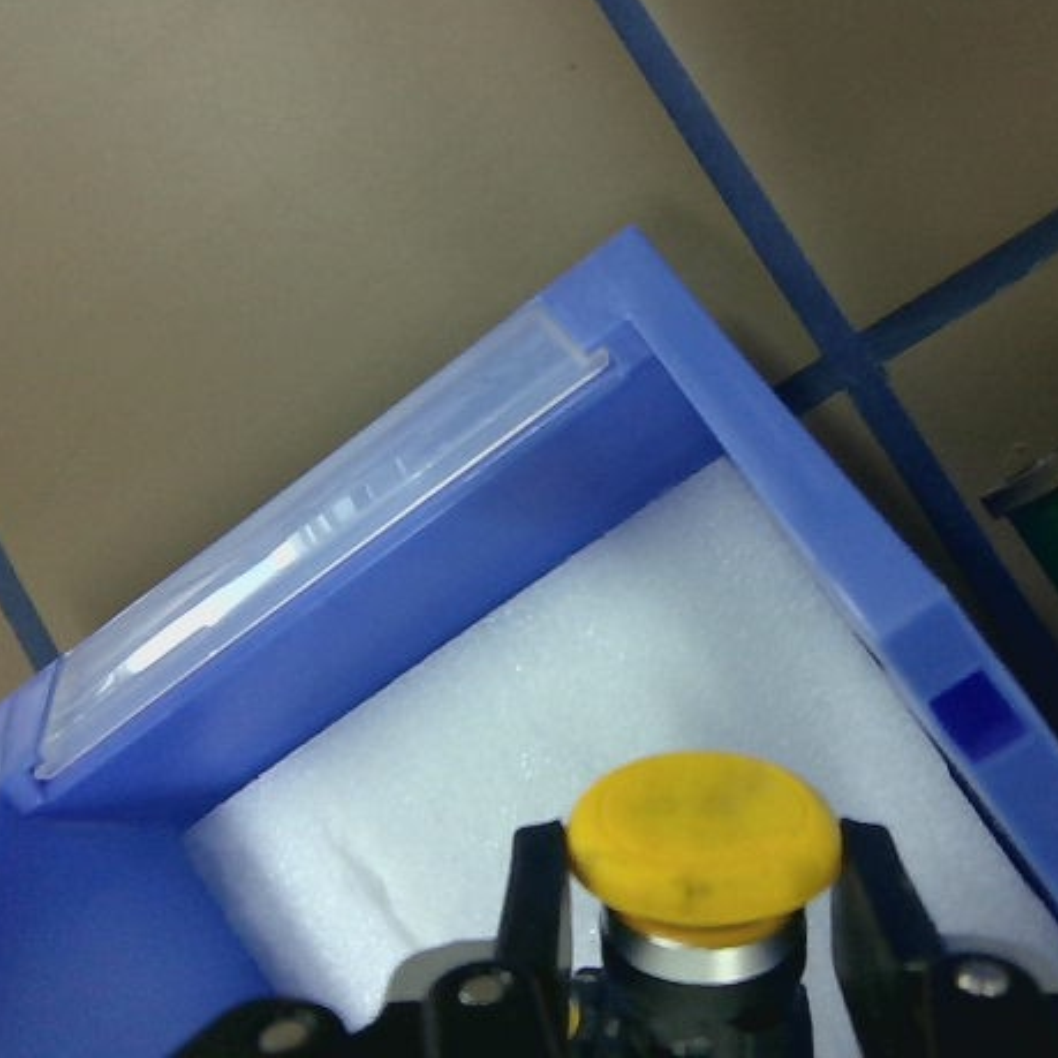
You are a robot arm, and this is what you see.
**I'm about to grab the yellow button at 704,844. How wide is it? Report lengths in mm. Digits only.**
37

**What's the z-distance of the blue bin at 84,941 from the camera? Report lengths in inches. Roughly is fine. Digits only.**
9

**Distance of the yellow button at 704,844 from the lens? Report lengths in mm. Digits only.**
145

